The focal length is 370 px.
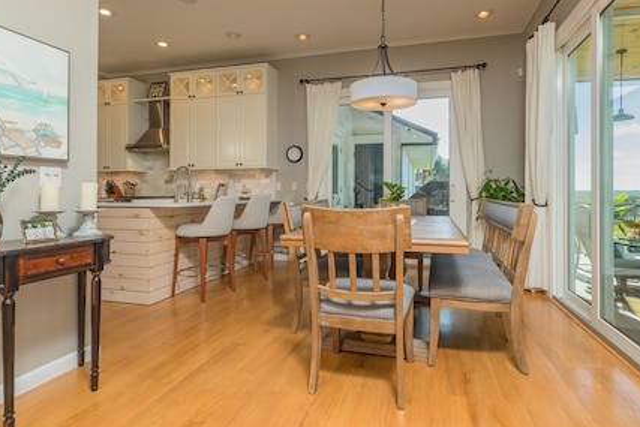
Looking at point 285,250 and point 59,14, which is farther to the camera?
point 285,250

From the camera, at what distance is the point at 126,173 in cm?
591

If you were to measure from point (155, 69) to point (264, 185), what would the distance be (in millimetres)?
2593

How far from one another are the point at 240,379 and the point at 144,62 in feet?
16.7

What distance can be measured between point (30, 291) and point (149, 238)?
1.36 m

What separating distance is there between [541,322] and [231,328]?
7.42 ft

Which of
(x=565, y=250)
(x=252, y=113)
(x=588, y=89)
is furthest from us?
(x=252, y=113)

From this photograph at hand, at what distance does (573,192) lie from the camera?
319 centimetres

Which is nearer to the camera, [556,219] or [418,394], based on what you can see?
[418,394]

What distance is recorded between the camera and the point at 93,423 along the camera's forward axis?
1636mm

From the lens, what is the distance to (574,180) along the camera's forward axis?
10.3 ft

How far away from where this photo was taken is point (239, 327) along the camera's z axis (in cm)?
272

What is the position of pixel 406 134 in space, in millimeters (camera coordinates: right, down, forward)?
(1124, -1051, 4802)

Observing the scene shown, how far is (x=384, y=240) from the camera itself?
63.6 inches

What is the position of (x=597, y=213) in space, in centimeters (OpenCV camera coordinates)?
(187, -1, 255)

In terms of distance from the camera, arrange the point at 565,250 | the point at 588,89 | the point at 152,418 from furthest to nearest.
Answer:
the point at 565,250, the point at 588,89, the point at 152,418

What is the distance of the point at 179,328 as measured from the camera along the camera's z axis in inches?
106

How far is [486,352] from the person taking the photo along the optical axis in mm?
2313

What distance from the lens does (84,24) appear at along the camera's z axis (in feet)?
6.53

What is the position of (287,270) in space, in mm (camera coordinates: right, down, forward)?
(-413, 679, 4644)

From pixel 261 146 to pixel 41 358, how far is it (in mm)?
3496

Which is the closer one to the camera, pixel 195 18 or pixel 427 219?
pixel 427 219

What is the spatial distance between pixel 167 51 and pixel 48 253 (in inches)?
167
